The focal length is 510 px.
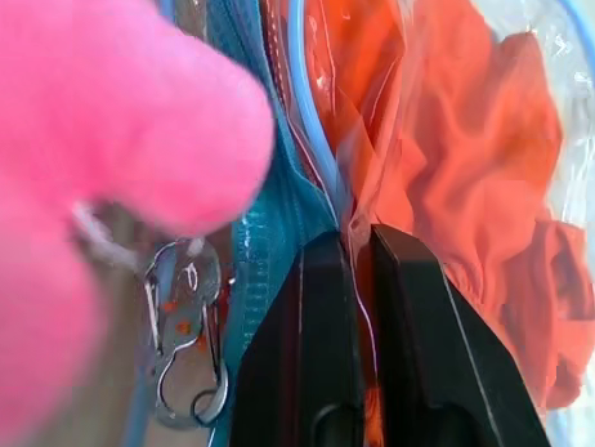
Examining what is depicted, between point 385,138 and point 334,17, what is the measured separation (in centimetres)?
3.0

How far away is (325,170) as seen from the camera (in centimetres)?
9.4

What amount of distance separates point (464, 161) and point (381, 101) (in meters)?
0.05

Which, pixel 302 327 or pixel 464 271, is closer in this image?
pixel 302 327

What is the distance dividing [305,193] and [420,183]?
5.3cm

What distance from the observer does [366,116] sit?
0.11 m

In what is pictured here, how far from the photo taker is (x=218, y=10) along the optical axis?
0.10 metres

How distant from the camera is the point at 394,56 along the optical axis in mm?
118

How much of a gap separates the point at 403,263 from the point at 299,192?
27mm

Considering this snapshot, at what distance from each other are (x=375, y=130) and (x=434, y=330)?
0.05 metres

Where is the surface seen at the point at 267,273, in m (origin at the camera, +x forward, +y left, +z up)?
(0.097, 0.006, -0.009)

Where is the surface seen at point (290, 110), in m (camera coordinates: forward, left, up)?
(0.094, 0.001, 0.021)

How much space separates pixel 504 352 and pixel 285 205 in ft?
0.15

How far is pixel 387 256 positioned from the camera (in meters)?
0.08

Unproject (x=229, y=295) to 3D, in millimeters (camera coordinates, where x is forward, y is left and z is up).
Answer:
(101, 13, -14)

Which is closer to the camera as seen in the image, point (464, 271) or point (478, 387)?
point (478, 387)

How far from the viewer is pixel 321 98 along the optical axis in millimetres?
102

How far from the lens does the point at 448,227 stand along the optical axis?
137 mm

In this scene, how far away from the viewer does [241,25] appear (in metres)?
0.10

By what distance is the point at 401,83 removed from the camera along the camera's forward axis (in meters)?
0.12
